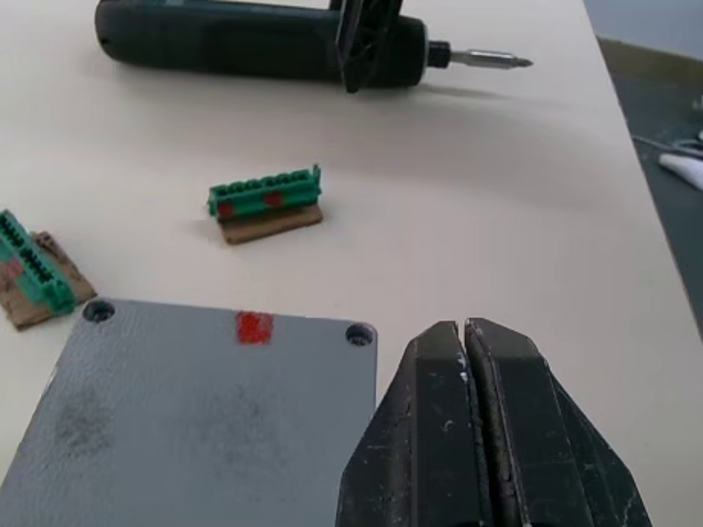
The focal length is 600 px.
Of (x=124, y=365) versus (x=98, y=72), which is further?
(x=98, y=72)

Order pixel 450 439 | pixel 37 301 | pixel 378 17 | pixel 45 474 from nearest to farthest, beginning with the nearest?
pixel 450 439, pixel 45 474, pixel 37 301, pixel 378 17

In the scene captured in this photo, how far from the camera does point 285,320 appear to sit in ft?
0.48

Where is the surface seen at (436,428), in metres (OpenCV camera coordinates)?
(0.009, 0.018, 0.063)

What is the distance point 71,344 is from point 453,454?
0.10 meters

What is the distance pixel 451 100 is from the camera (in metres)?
0.31

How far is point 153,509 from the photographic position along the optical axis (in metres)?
0.11

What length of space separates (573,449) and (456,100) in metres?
0.28

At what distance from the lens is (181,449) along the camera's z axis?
0.394 feet

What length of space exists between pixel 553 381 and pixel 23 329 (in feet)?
0.58

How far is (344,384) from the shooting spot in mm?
134

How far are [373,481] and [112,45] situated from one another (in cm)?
28.9

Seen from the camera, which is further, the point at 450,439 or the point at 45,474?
the point at 45,474

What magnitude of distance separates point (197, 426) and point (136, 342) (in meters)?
0.03

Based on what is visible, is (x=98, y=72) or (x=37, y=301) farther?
(x=98, y=72)

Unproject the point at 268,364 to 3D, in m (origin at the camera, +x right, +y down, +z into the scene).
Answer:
(-0.018, 0.023, 0.136)

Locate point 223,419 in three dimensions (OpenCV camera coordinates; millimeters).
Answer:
(-26, 32, 126)

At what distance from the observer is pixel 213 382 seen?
0.433 feet

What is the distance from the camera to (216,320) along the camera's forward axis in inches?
5.67

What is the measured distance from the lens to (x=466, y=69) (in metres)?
0.34

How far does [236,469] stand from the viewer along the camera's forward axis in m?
0.12

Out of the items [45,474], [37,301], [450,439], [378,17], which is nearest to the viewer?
[450,439]
